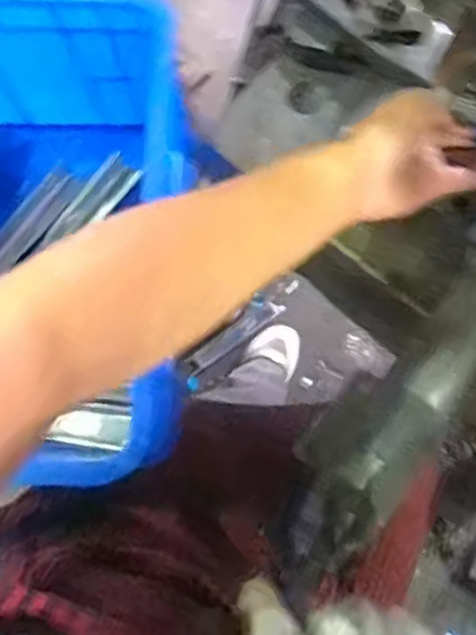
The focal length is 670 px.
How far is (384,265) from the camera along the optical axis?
49.4 cm

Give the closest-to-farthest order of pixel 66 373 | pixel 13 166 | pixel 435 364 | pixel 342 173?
1. pixel 66 373
2. pixel 342 173
3. pixel 435 364
4. pixel 13 166

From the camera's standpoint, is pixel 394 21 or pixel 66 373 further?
pixel 394 21

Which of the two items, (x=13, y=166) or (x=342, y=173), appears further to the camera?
(x=13, y=166)

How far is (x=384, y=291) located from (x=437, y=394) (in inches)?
4.56

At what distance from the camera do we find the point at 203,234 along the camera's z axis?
1.125 feet

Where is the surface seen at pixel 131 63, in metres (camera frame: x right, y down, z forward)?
(-0.089, -0.215, 0.534)

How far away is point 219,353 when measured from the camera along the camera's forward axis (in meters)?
1.236

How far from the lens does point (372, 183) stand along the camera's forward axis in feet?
1.237

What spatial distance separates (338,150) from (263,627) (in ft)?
0.778

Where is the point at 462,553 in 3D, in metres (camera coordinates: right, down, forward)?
(0.385, 0.390, 1.211)

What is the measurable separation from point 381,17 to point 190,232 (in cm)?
23.9

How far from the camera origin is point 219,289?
35.8 cm

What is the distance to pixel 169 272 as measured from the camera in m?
0.337

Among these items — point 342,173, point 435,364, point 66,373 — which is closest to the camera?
point 66,373

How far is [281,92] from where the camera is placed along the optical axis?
0.510 meters

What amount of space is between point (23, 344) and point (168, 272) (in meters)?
0.078

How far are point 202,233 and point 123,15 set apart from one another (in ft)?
0.822

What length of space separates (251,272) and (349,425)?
0.437 feet

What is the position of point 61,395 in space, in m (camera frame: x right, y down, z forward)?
(-0.081, 0.033, 0.317)

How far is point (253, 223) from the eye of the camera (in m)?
0.355

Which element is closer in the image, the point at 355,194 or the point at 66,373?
the point at 66,373

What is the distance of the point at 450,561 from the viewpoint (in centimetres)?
121.0
